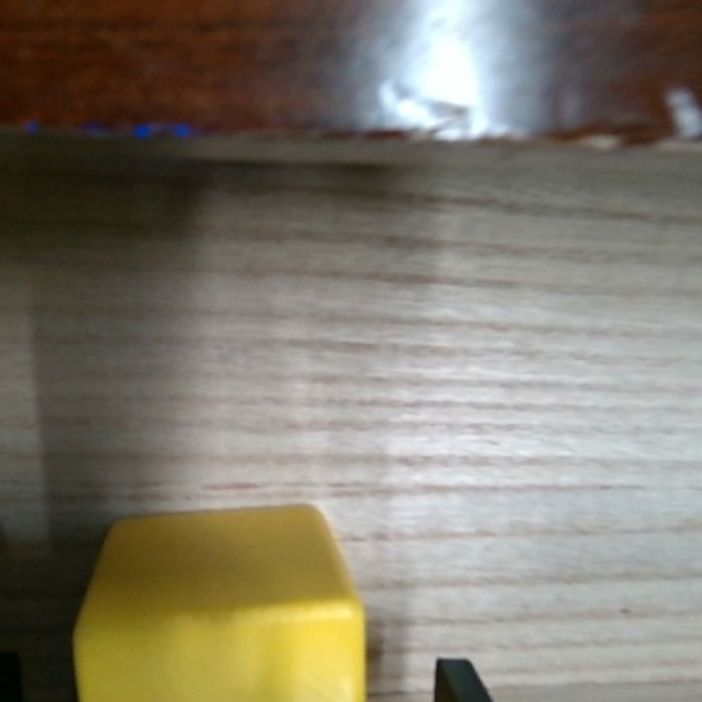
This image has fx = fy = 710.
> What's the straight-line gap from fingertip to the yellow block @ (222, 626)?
1.9 in
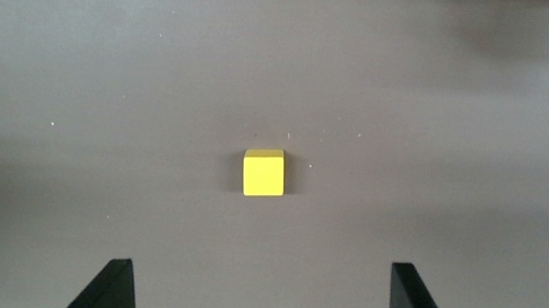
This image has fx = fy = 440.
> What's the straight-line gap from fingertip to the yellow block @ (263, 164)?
15.0 in
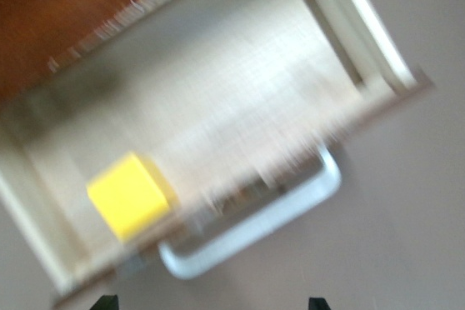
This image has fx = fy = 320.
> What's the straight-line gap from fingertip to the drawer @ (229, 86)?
8.2 in
